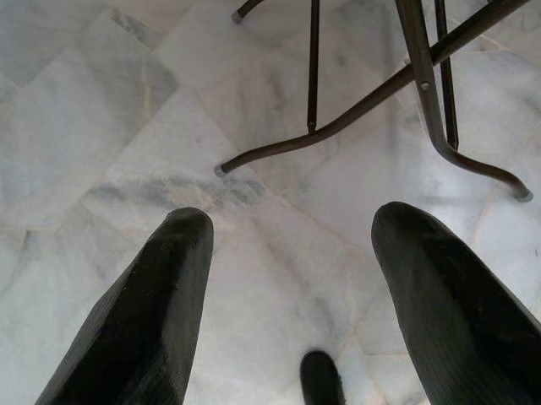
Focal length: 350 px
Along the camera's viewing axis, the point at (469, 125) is 73 cm out.
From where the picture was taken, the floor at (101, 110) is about 81 cm away.
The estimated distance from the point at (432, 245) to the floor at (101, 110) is 89 cm.
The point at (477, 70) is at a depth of 77 cm.
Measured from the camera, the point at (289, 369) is 62 cm away.
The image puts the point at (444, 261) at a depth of 7 cm.
